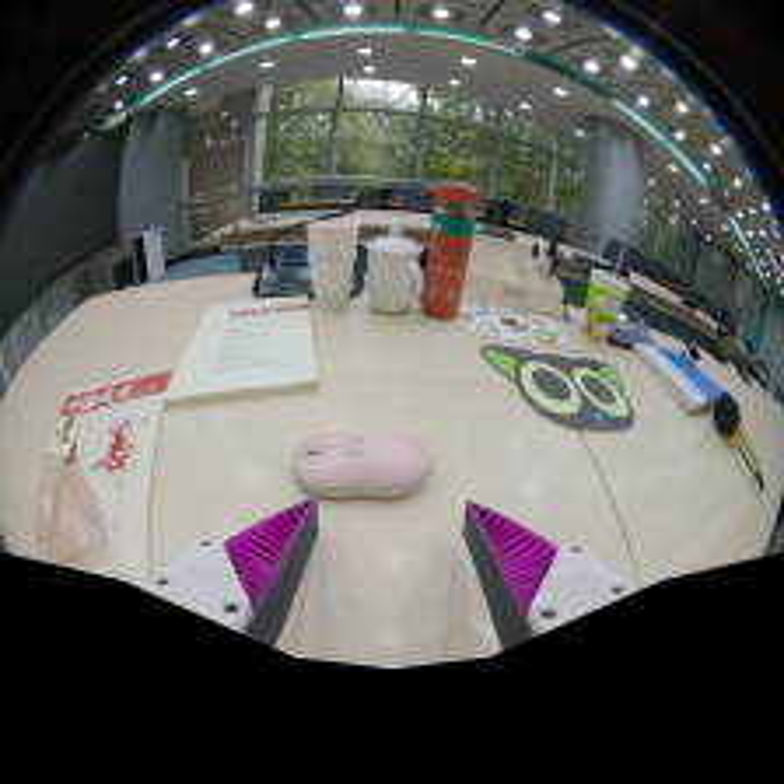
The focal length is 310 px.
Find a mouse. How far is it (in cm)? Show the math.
Location: (362, 460)
Edges: (292, 462), (432, 462)
Size in pixels = 432 − 292 = 140 px
Real size ≈ 10.4 cm
Depth = focal length × real size / size in pixels = 310 × 10.4 / 140 = 23.0 cm
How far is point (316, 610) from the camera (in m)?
0.15
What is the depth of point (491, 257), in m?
0.57
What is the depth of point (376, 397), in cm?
31.5
